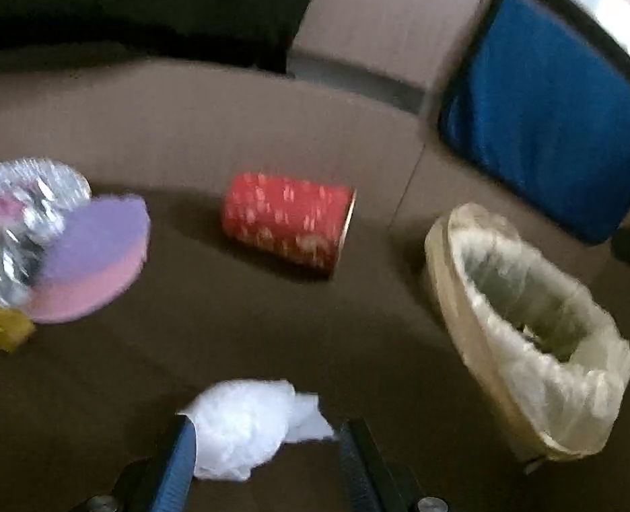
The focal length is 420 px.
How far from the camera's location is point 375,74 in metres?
0.332

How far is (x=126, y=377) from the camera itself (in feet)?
0.579

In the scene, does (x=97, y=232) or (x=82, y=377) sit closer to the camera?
(x=82, y=377)

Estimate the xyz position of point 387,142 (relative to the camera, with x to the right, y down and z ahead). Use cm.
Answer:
(6.7, -10.4, 36.7)

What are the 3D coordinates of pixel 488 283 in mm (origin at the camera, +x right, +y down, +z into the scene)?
(199, 26, 446)

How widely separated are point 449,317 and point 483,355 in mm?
41

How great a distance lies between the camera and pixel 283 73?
324 mm

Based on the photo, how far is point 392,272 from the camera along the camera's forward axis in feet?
1.111

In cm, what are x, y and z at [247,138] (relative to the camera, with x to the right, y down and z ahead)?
(-5.5, -10.1, 33.7)

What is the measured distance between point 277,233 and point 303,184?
3.8 centimetres

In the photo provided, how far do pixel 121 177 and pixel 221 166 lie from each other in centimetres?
8.8

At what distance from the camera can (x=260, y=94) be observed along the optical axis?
12.51 inches

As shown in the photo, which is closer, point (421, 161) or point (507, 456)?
point (507, 456)

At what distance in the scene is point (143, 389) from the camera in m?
0.175

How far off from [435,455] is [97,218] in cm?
23.9

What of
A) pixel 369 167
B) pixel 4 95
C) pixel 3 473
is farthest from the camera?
pixel 369 167

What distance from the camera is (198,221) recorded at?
1.023 ft

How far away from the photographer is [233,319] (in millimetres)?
234

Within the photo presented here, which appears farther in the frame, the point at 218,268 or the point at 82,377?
the point at 218,268

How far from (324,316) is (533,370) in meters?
0.158

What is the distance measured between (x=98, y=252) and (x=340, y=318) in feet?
0.507

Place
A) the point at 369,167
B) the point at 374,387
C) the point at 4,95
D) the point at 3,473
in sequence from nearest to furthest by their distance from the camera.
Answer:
1. the point at 3,473
2. the point at 374,387
3. the point at 4,95
4. the point at 369,167

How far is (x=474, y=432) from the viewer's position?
221 millimetres
